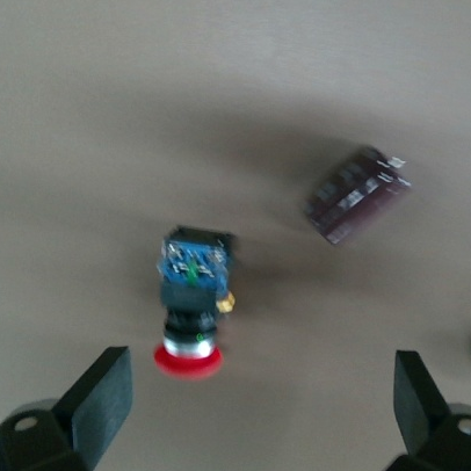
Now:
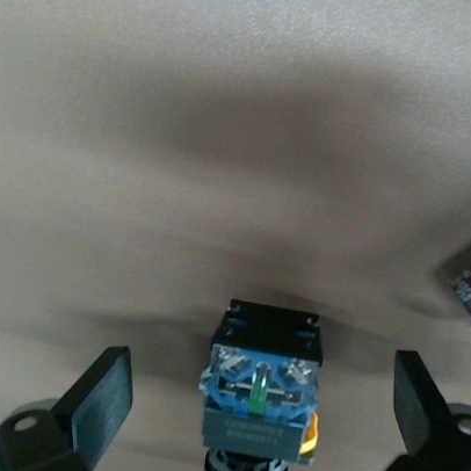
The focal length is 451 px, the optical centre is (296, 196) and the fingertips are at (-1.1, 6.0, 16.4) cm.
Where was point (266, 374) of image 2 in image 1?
[197, 261]
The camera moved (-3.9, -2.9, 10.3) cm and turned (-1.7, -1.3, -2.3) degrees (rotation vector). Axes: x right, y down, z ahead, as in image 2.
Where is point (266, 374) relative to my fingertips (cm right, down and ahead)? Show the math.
In image 1: (197, 261)
Lens distortion: small
Without the rotation = (197, 261) rotated by (1.7, 1.3, 2.3) degrees = (206, 243)
Parallax in y = 243 − 374 = -131 px
Pixels from centre = 243 − 196 = 47 px
Depth = (focal length × move down − pixels from centre × move ahead) / parallax = (451 × (-2.9) − 47 × 10.3) / (-131) = (-1307.9 − 484.1) / (-131) = -1792 / (-131) = 13.7 cm
Right of the camera = (x − centre x) × depth / focal length = (266 − 296) × 13.7 / 451 = -0.9 cm
Down from the camera = (y − centre y) × depth / focal length = (374 − 196) × 13.7 / 451 = 5.4 cm
From the fingertips = (right, down, depth) − fingertips = (-0.9, 5.4, 13.7) − (-1.1, 6.0, 16.4) = (0.2, -0.6, -2.7) cm
If I closed now, would that point be between the fingertips? maybe
